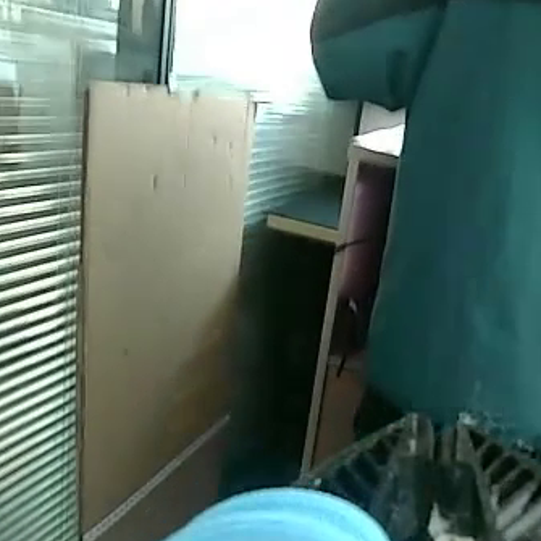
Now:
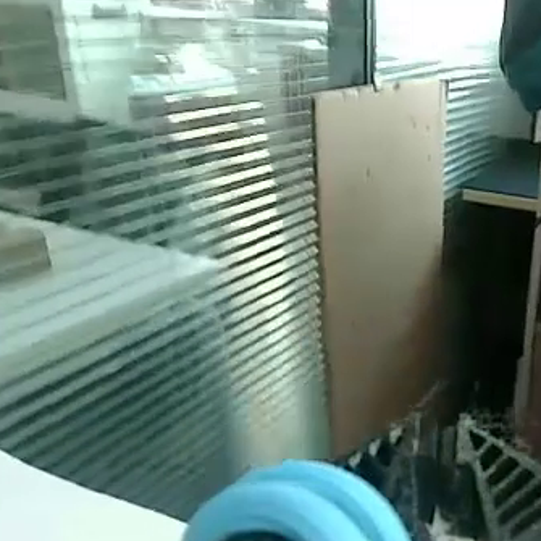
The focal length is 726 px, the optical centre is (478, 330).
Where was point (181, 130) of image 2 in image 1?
out of view
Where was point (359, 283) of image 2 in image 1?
[132, 302]
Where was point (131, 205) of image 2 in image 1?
out of view
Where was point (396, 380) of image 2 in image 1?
[171, 415]
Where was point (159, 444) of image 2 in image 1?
out of view
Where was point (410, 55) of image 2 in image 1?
[214, 64]
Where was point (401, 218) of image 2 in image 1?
[190, 236]
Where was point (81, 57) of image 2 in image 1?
out of view
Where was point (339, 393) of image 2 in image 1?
[97, 426]
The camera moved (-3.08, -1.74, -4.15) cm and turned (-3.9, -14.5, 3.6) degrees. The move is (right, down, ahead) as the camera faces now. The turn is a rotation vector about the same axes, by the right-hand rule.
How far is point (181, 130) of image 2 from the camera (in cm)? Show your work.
In image 1: out of view, so can't triangulate
Depth ≈ 83.7 cm
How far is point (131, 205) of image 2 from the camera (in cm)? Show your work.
In image 1: out of view, so can't triangulate
Depth ≈ 79.8 cm
